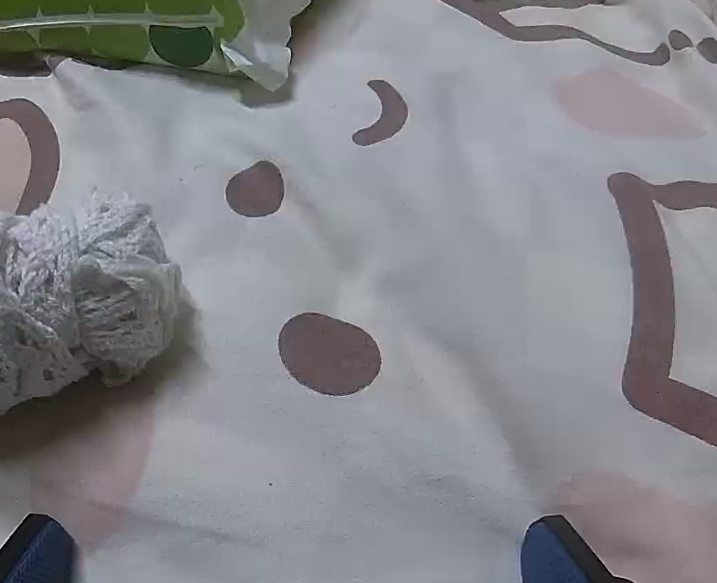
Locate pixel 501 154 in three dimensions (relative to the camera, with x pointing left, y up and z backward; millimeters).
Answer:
(-44, 43, -159)

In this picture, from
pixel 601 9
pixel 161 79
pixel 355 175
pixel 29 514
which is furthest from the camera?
pixel 601 9

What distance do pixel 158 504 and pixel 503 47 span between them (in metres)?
0.202

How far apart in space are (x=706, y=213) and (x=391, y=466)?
12.9 cm

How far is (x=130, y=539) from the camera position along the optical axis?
0.092 metres

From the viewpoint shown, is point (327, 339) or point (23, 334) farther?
point (327, 339)

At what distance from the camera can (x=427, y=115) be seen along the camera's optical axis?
0.551ft

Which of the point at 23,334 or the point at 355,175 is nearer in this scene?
the point at 23,334

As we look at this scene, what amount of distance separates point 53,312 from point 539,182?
0.134m

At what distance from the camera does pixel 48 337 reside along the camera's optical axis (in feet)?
0.318

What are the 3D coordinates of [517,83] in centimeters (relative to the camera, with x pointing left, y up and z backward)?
(-6.0, 7.8, -18.3)

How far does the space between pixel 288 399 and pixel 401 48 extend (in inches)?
5.74

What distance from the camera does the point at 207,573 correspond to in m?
0.090

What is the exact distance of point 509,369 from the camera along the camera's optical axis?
0.390 feet

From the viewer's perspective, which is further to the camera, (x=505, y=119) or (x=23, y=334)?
(x=505, y=119)

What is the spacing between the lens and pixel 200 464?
10.3cm

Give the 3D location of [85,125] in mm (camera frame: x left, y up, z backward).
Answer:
(93, 61, -165)

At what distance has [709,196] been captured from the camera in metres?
0.148

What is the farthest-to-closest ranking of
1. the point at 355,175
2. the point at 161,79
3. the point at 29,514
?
the point at 161,79, the point at 355,175, the point at 29,514

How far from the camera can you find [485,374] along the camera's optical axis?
0.387 ft

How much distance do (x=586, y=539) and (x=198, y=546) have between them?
80 millimetres

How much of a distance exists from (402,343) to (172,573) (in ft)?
0.231

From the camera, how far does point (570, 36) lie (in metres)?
0.208
